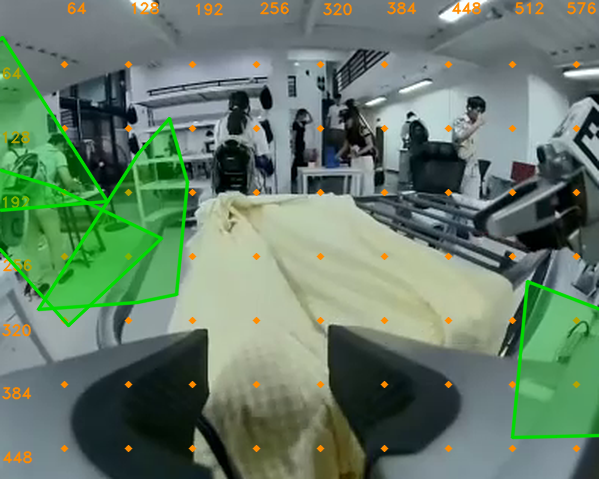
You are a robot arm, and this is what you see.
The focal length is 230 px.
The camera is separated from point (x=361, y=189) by 3.17 meters.
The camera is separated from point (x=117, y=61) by 2.33 meters.
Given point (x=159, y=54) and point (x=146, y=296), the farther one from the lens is point (x=159, y=54).
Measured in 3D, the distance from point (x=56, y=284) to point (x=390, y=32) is 5.41 meters.
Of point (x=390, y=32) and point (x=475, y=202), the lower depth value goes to point (x=475, y=202).
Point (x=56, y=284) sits 1.50 meters from the camera.
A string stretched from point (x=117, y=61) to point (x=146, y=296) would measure 3.83 meters.
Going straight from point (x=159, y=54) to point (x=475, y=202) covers 4.21 meters.
